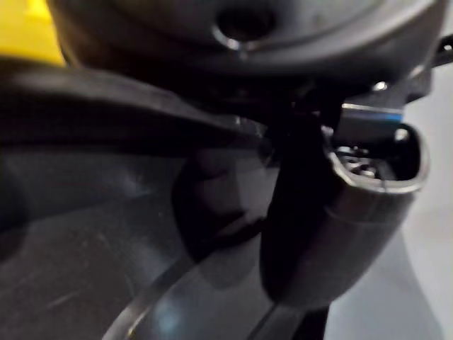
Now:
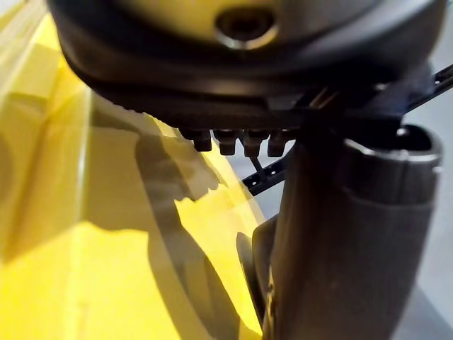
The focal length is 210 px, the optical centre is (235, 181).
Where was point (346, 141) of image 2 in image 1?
moved
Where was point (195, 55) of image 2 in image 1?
moved
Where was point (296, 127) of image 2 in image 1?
on the gripper
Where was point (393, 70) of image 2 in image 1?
on the gripper
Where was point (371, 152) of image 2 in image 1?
moved
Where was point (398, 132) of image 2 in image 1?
on the gripper
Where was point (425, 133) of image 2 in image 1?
on the gripper
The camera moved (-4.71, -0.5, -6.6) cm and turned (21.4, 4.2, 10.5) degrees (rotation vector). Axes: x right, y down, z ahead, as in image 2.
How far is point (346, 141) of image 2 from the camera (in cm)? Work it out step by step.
In image 1: it moved, so can't triangulate
Estimated depth ≈ 4.2 cm
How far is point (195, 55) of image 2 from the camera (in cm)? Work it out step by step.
In image 1: it moved, so can't triangulate
Estimated depth ≈ 4.1 cm
